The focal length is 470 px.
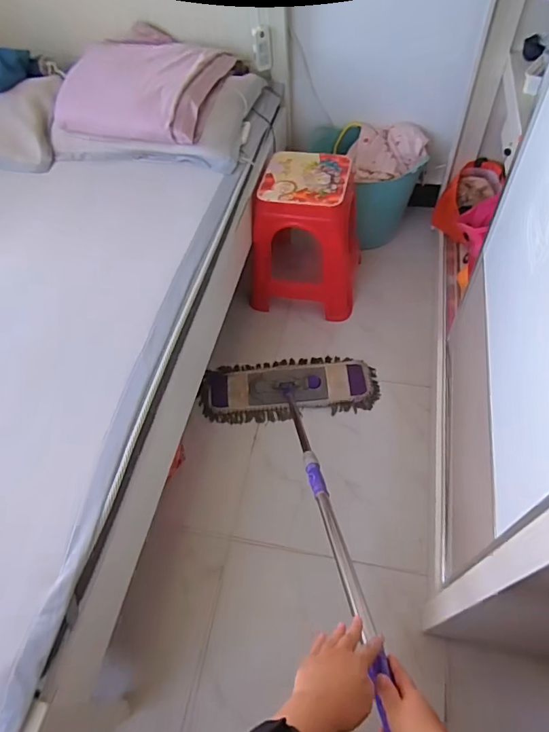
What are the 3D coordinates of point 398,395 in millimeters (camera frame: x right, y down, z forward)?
(413, 99, 1561)

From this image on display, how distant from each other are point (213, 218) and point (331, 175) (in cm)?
43.3

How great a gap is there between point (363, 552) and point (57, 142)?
166.2 centimetres

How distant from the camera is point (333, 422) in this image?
1.52m

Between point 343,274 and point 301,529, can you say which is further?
point 343,274

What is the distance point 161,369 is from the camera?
1.08m

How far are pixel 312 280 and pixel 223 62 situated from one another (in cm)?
86.5

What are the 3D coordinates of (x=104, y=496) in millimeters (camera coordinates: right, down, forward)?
(-330, 252, 909)

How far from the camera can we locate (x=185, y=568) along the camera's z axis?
4.315 ft

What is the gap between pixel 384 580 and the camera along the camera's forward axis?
49.95 inches

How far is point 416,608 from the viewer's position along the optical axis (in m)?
1.22

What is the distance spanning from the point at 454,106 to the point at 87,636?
6.767ft

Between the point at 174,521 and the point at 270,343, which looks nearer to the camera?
the point at 174,521

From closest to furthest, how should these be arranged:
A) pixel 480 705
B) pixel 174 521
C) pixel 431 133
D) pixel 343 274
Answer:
1. pixel 480 705
2. pixel 174 521
3. pixel 343 274
4. pixel 431 133

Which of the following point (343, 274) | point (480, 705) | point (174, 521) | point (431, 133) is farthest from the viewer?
point (431, 133)

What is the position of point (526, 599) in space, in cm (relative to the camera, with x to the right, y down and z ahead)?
(63.6, 59.2, 118.4)

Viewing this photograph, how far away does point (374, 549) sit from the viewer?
130.6 centimetres

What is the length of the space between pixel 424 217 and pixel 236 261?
93.9 centimetres

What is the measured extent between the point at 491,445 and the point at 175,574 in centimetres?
90.5

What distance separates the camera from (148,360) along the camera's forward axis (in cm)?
108.3

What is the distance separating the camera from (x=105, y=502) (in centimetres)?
90.5

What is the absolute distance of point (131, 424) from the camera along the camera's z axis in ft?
3.26

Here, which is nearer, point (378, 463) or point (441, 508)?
point (441, 508)
